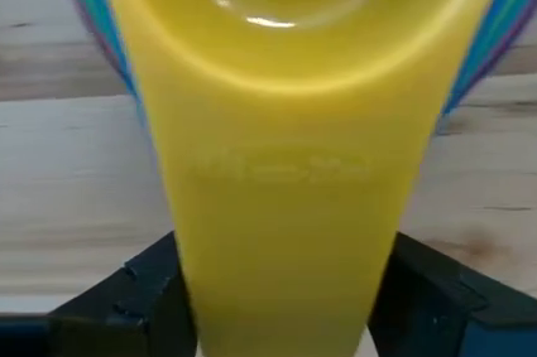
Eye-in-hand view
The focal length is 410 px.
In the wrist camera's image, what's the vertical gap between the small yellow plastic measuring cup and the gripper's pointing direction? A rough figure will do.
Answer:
Up by 2 in.
